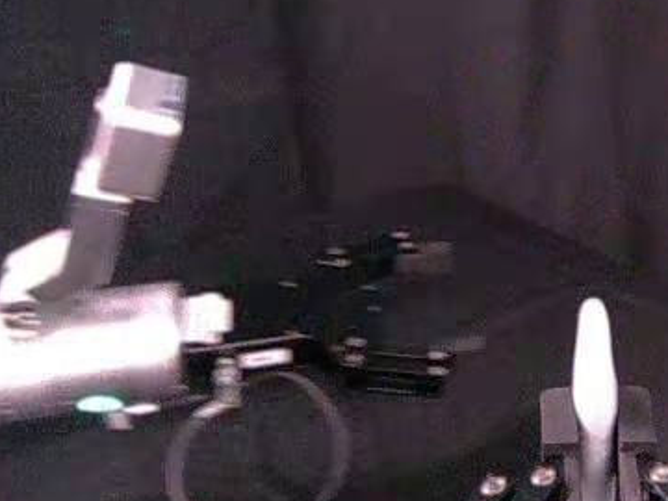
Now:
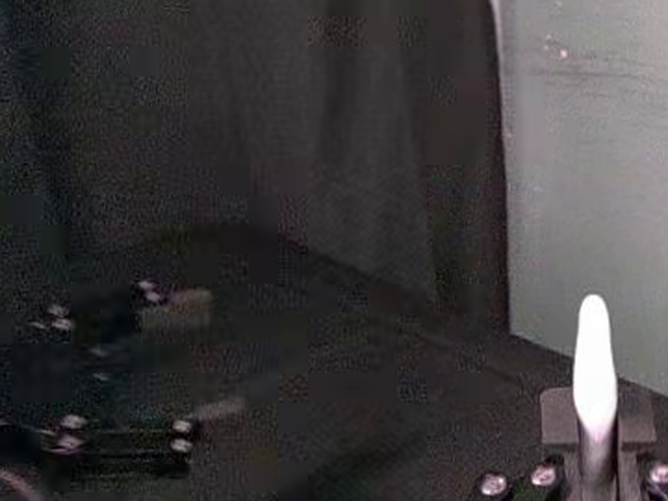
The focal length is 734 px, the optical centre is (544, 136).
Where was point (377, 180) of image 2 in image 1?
[573, 151]
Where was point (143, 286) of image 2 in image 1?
[398, 236]
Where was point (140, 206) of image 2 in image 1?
[369, 168]
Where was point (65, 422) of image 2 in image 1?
[350, 341]
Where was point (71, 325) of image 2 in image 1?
[348, 264]
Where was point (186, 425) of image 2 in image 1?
[441, 355]
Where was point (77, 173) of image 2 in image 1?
[320, 137]
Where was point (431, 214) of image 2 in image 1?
[623, 185]
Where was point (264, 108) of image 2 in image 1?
[473, 81]
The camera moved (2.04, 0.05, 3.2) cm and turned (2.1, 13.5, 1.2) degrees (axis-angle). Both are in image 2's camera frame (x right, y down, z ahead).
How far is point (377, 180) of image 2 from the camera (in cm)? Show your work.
Match in image 1: (573, 151)
Lens distortion: small
Corrected for the turn = (573, 151) rotated by (-2.1, -13.5, -1.2) degrees = (399, 180)
Parallax in x = 399 − 377 = 22 px
Pixels from centre = 399 − 544 = -145 px
Depth = (focal length × move right − pixels from centre × move ahead) / parallax = (734 × 2.04 − (-145) × 3.2) / 22 = (1497.36 − (-464)) / 22 = 1961.36 / 22 = 89.2 cm
